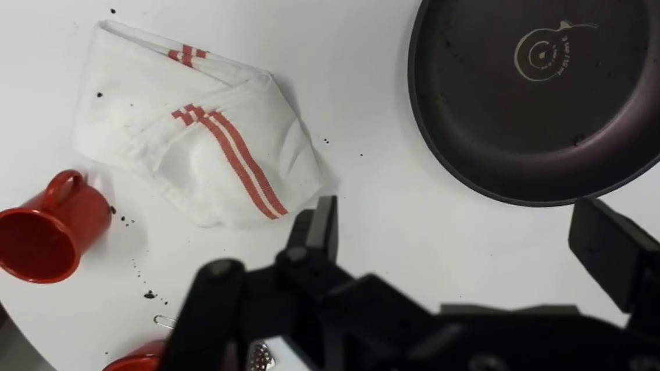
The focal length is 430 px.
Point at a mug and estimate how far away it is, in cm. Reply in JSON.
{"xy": [70, 220], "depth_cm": 44.2}
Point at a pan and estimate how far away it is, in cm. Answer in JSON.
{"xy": [587, 98], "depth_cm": 48.3}
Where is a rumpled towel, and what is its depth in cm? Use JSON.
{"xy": [223, 133], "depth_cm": 43.8}
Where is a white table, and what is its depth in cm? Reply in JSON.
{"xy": [360, 24], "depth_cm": 44.3}
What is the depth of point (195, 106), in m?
0.429
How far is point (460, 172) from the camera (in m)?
0.451
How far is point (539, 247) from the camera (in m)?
0.560
